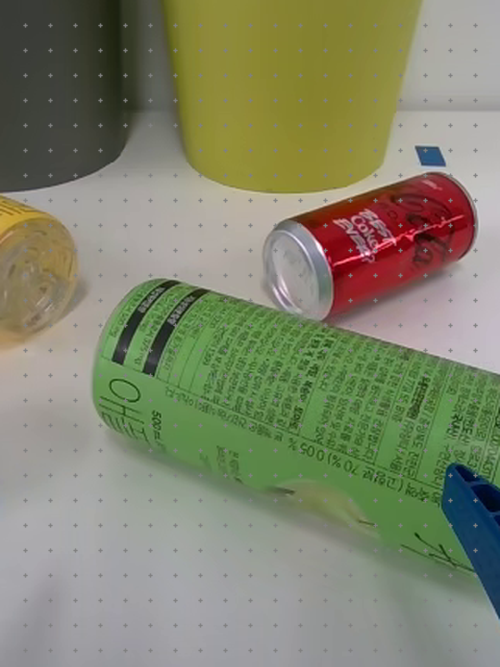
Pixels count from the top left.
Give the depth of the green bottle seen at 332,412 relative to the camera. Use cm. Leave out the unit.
18.5
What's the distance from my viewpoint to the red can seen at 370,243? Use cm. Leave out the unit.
28.9
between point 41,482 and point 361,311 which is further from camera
point 361,311
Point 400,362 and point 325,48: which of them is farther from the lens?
point 325,48
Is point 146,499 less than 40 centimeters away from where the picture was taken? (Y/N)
Y.
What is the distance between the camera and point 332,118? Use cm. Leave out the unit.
38.9
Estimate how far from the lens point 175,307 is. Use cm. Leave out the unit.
21.4
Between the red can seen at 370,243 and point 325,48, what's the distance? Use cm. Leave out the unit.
14.3
